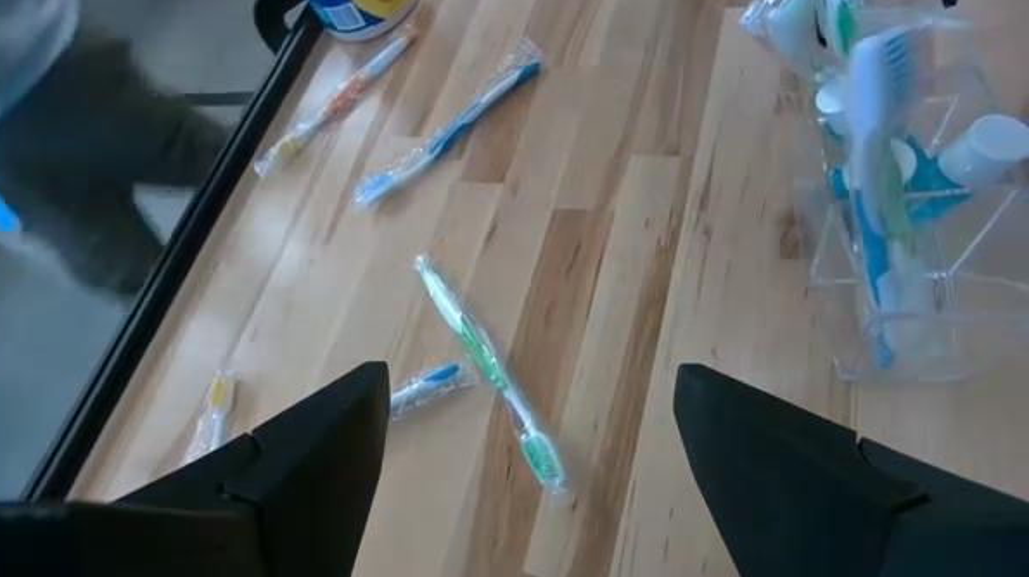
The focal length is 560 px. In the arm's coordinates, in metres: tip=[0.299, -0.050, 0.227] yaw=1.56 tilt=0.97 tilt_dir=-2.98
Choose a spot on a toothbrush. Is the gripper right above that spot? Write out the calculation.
Toothbrush: at (538, 448)
Spot straight below the gripper: (606, 571)
Error right in the image ≈ -0.028 m
Error up in the image ≈ 0.059 m
Image right, in the arm's axes = (cos(yaw), sin(yaw)) = (cos(1.56), sin(1.56)) = (0.011, 1.000)
Image up, in the arm's axes = (-sin(yaw), cos(yaw)) = (-1.000, 0.011)
Move = error right × image right + error up × image up = -0.028 × (0.011, 1.000) + 0.059 × (-1.000, 0.011) = (-0.059, -0.027) m
Target = tip + move = (0.299, -0.050) + (-0.059, -0.027) = (0.240, -0.077) m
Distance to move = √((-0.059)² + (-0.027)²) = 0.065 m
Lined up (within 0.02 m)? 0.065 ≥ 0.02, so no
